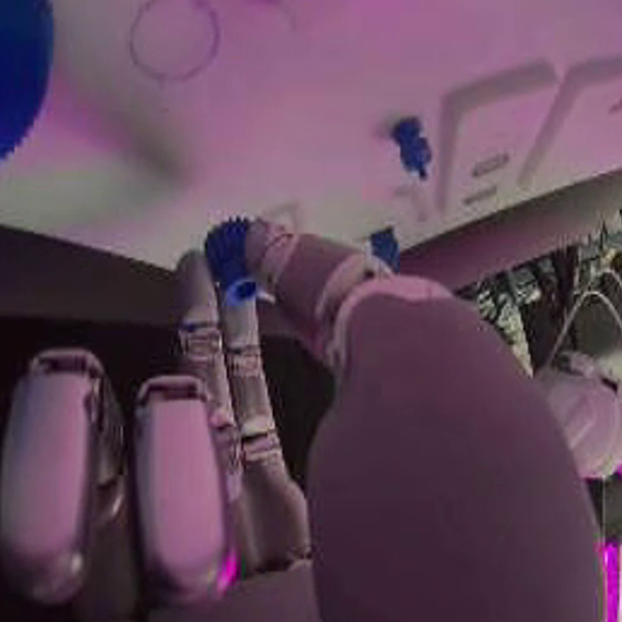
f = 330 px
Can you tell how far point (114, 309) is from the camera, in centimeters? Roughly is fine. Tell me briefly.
From where the picture was taken, point (114, 309) is about 21 centimeters away.
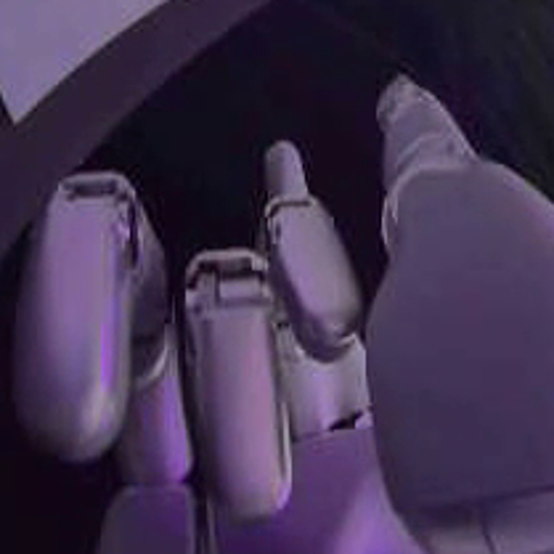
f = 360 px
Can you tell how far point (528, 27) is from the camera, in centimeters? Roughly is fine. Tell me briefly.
From where the picture was taken, point (528, 27) is about 106 centimeters away.
